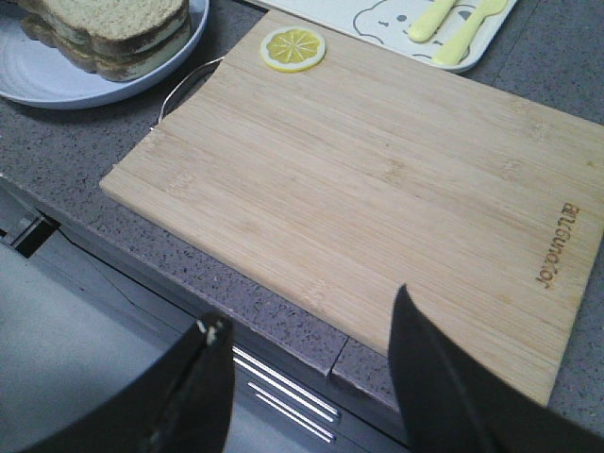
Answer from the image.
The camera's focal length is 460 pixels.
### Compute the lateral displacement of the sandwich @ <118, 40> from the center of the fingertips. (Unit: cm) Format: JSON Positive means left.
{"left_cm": 15.3}

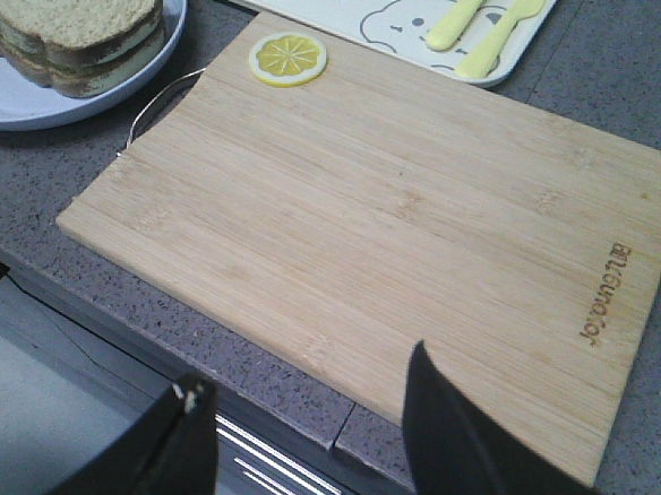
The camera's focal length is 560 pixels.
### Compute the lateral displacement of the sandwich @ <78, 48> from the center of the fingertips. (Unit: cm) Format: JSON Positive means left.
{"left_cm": 15.3}

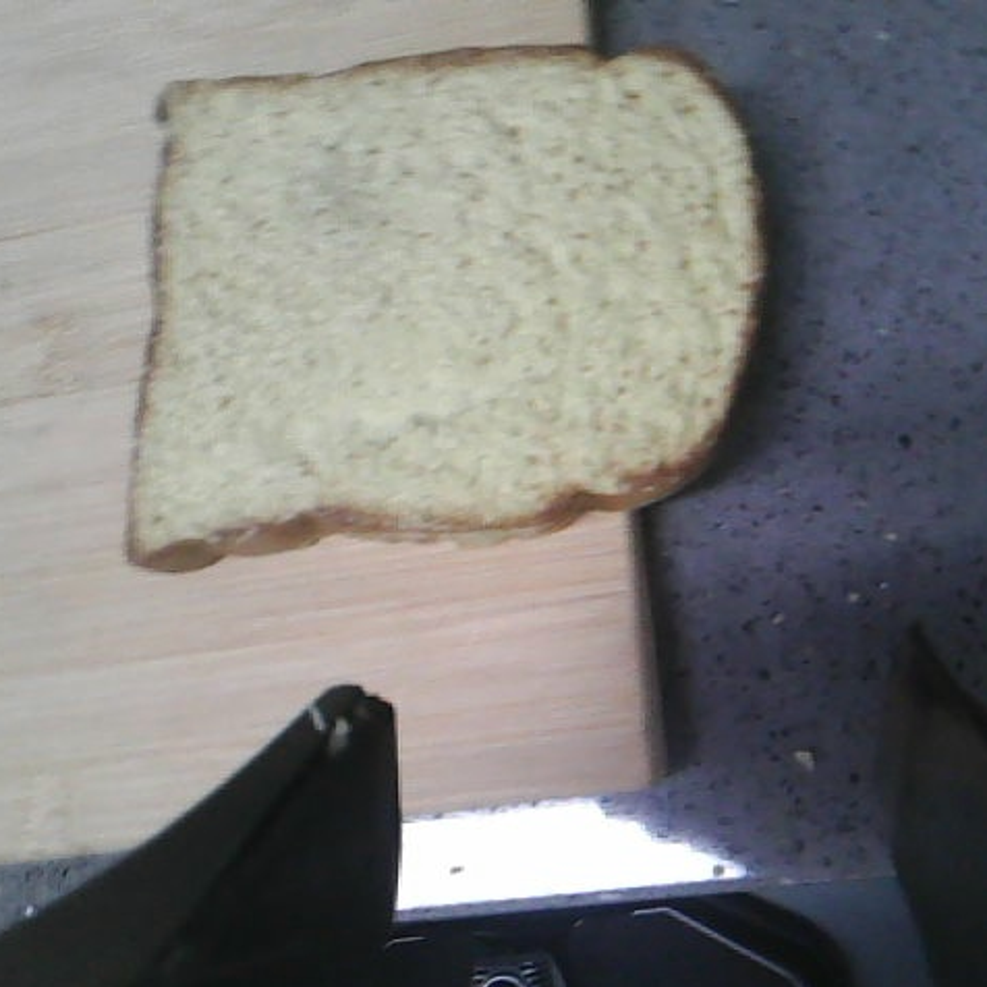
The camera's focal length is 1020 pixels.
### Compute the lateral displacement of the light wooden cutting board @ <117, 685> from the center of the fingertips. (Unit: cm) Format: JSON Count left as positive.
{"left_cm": 12.0}

